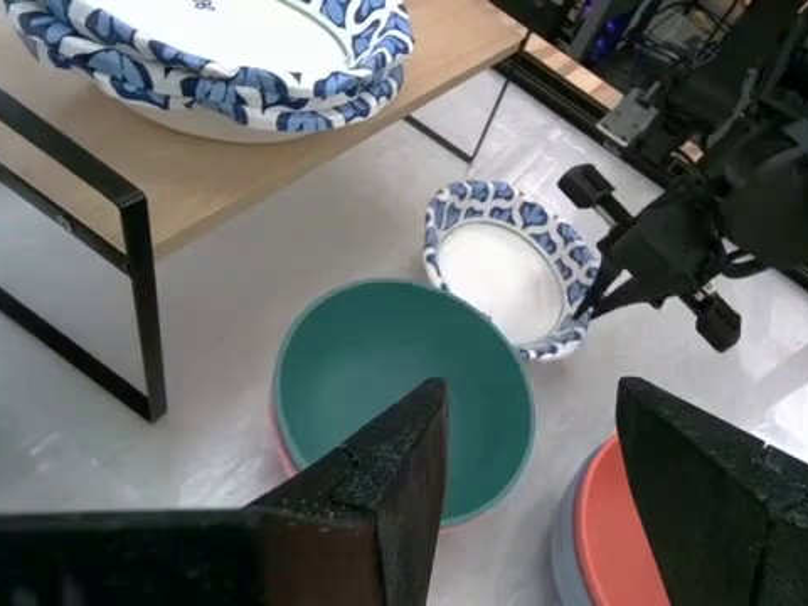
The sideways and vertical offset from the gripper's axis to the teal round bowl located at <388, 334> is 2.8 in to the left and 3.0 in down.
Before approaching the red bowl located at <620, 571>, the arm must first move 2.9 in to the right and 8.6 in down.
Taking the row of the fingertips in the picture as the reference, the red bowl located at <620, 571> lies below it.
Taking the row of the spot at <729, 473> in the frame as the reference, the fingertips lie above it.
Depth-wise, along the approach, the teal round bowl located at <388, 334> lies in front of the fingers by 8.7 in.
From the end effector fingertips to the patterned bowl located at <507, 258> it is 16.1 in.
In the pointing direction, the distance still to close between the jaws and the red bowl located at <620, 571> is 6.7 in.
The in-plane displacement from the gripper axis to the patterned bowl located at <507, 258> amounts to 0.4 in to the right and 3.0 in down.
